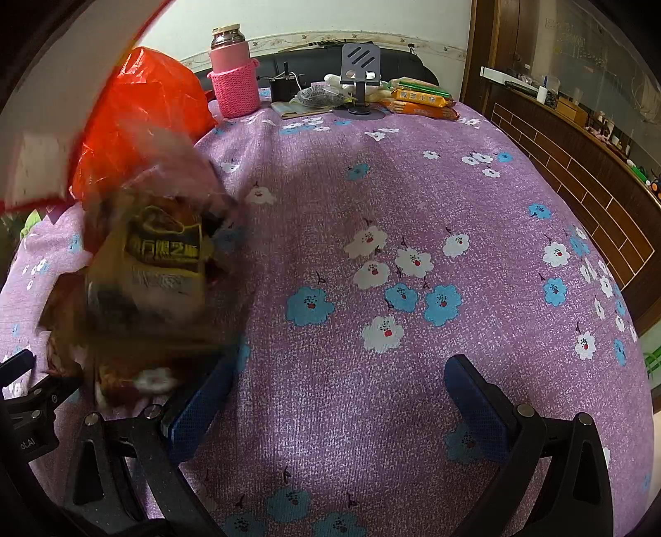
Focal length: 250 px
Operator: What depth does the camera see point [234, 399] at?
1: 101 millimetres
2: 57 millimetres
Robot: 1: 101 millimetres
Operator: Where along the depth axis is point [269, 122], counting from the camera?
1: 93 millimetres
2: 161 millimetres
3: 489 millimetres
4: 281 millimetres
Robot: 4: 281 millimetres
Operator: Which is nearer in depth, point [483, 295] or point [505, 153]?
1: point [483, 295]
2: point [505, 153]
Robot: 1: point [483, 295]
Operator: how about point [233, 459], is it farther than 40 millimetres from the camera
1: No
2: Yes
Robot: 2: Yes
Operator: What's the depth of point [358, 466] in this frame?
1: 49 millimetres
2: 84 millimetres
Robot: 2: 84 millimetres
